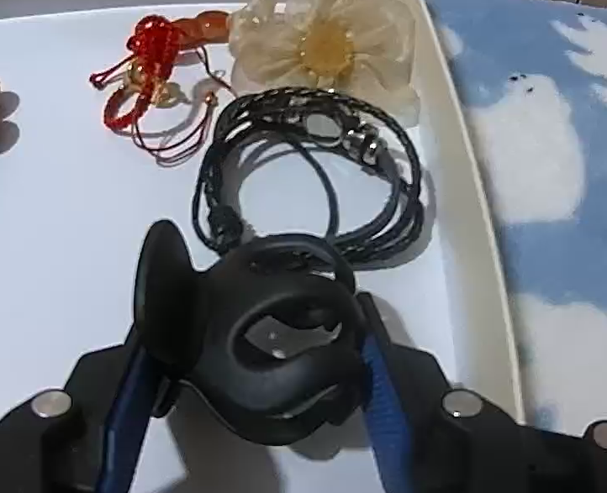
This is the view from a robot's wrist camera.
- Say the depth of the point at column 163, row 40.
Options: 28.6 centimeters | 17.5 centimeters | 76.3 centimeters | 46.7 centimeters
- 17.5 centimeters
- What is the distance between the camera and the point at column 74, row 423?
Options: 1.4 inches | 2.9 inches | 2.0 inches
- 2.9 inches
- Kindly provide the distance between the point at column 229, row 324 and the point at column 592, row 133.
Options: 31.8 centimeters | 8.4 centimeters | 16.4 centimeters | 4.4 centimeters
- 16.4 centimeters
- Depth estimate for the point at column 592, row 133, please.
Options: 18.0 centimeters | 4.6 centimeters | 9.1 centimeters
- 18.0 centimeters
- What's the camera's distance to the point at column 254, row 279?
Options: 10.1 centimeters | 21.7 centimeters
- 10.1 centimeters
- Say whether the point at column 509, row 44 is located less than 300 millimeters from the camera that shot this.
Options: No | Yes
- Yes
